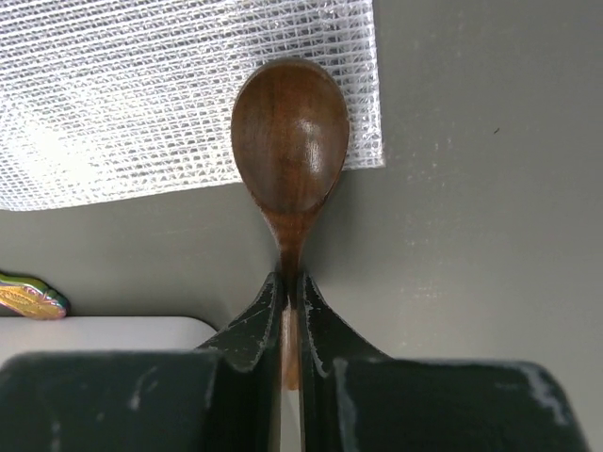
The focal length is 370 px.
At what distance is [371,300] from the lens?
0.504ft

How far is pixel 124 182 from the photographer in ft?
0.42

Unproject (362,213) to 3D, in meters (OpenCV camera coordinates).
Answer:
(0.021, -0.006, 0.128)

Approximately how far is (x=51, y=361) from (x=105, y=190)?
0.11 metres

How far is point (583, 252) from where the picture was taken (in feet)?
0.42

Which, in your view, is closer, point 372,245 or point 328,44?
point 328,44

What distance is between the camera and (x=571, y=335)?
0.15 metres

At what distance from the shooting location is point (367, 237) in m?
0.13

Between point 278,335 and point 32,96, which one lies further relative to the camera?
point 32,96

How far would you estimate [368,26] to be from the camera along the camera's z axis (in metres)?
0.09

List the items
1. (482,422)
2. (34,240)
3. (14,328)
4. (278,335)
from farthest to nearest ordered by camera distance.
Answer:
1. (14,328)
2. (34,240)
3. (278,335)
4. (482,422)

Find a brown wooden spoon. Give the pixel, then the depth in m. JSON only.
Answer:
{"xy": [290, 132], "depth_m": 0.098}

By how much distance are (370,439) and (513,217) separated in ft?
0.38

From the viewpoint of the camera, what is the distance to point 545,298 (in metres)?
0.14

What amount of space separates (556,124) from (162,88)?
0.376ft

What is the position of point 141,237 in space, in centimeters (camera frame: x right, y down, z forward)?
(-6.3, 0.3, 14.5)

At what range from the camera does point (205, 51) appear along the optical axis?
101mm
